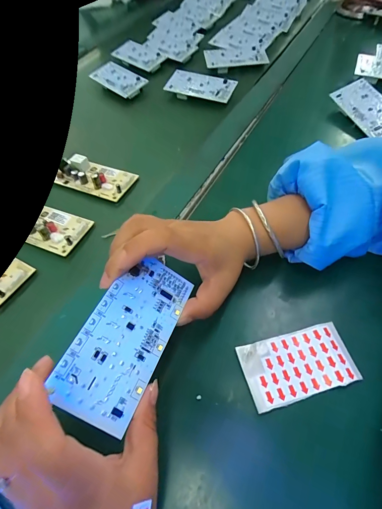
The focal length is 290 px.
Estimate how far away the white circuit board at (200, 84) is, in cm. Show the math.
Edges: (167, 81), (232, 94)
Actual span: about 11.1 cm
Span in pixels = sqrt((232 - 167)^2 + (94 - 81)^2) = 66 px
Distance = focal length * actual span / span in pixels = 290 * 11.1 / 66 = 48.8 cm
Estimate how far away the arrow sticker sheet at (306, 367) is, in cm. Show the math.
Edges: (246, 382), (346, 347)
Actual span: about 9.0 cm
Span in pixels = sqrt((346 - 246)^2 + (382 - 347)^2) = 106 px
Distance = focal length * actual span / span in pixels = 290 * 9.0 / 106 = 24.6 cm
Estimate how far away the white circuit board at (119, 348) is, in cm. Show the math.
Edges: (162, 262), (79, 419)
Actual span: about 12.2 cm
Span in pixels = sqrt((162 - 79)^2 + (419 - 262)^2) = 178 px
Distance = focal length * actual span / span in pixels = 290 * 12.2 / 178 = 19.9 cm
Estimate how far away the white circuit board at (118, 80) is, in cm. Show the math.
Edges: (96, 69), (140, 92)
Actual span: about 8.9 cm
Span in pixels = sqrt((140 - 96)^2 + (92 - 69)^2) = 50 px
Distance = focal length * actual span / span in pixels = 290 * 8.9 / 50 = 51.6 cm
